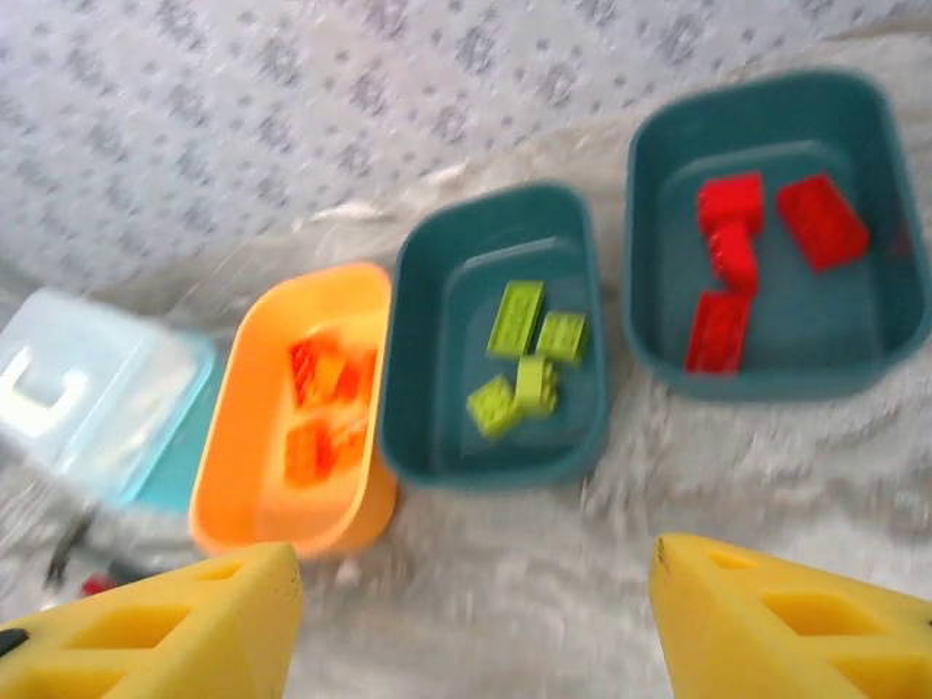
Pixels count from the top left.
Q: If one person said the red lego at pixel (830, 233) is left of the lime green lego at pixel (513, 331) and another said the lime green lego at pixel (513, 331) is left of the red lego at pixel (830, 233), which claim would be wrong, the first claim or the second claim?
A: the first claim
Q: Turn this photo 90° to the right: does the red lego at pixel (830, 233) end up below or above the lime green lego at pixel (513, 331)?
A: below
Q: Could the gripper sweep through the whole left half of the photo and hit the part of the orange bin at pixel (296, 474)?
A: yes
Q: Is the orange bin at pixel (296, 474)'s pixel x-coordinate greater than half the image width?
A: no
